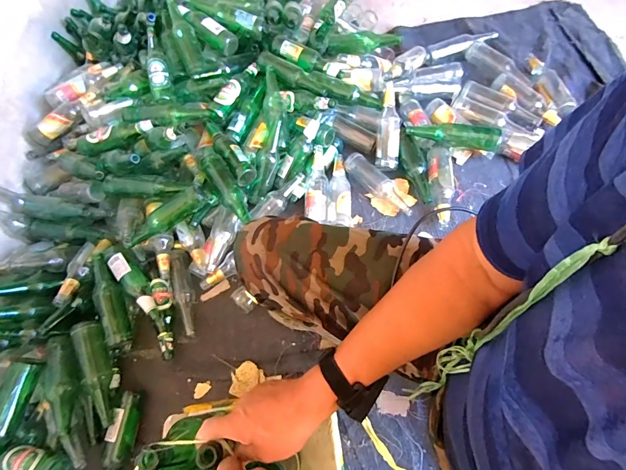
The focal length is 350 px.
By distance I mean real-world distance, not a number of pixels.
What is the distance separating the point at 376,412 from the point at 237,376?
359mm

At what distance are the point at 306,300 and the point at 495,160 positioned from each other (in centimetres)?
92.0

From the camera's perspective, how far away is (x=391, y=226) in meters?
1.031

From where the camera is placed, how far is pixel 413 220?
101.3 cm

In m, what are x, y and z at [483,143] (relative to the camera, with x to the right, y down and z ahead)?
(0.506, -0.272, 1.032)

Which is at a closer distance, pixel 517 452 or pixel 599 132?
pixel 599 132

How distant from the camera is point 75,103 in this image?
3.741ft

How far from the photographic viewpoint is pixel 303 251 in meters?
0.442

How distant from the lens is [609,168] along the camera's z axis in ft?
0.584

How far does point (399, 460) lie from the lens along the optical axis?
769 millimetres

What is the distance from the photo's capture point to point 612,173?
0.176 meters

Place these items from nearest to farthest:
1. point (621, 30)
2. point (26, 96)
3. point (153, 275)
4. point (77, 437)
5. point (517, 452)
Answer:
point (517, 452), point (77, 437), point (153, 275), point (26, 96), point (621, 30)

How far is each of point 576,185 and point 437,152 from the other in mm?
928

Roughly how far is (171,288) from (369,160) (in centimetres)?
73.1

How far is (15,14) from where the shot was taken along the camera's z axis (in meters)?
1.215

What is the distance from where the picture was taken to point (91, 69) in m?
1.200

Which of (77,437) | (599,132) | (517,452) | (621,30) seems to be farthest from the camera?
(621,30)

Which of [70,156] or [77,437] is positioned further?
[70,156]

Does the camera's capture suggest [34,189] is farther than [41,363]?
Yes

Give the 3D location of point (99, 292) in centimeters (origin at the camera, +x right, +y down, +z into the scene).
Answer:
(-57.9, 15.5, 94.0)

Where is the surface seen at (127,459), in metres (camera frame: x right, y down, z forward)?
(-0.446, 0.538, 0.832)

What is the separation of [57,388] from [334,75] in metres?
1.156

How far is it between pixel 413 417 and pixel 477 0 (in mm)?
1662
